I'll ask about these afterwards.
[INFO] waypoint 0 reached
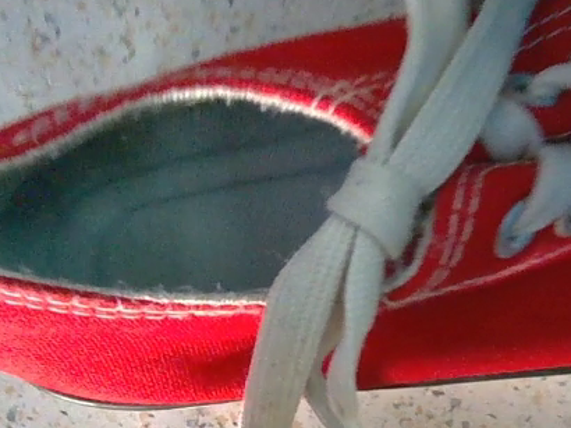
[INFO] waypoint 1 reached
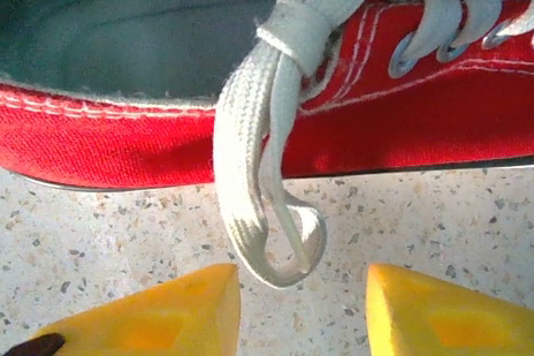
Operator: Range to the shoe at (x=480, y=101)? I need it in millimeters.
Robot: 109 millimeters
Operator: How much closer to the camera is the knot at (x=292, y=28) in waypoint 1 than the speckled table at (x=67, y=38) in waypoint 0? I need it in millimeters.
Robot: 77 millimeters
